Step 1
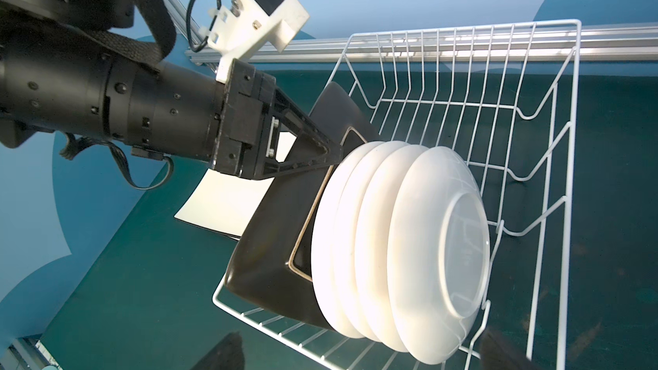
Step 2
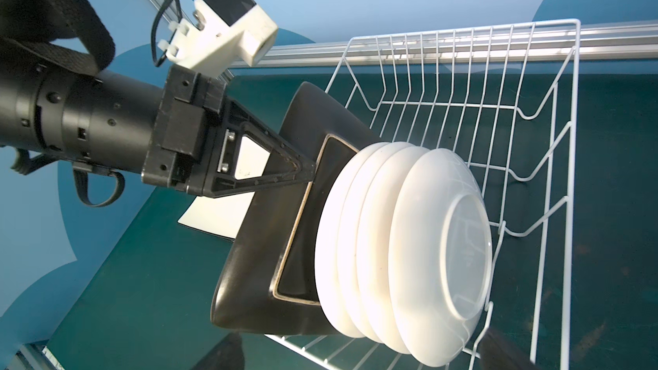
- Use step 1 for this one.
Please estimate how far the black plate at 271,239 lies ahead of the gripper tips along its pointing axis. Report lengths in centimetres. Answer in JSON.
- {"result_cm": 11}
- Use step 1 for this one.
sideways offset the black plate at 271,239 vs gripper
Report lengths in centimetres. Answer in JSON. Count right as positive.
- {"right_cm": -7}
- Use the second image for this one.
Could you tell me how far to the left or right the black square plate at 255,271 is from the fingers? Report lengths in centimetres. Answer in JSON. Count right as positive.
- {"right_cm": -8}
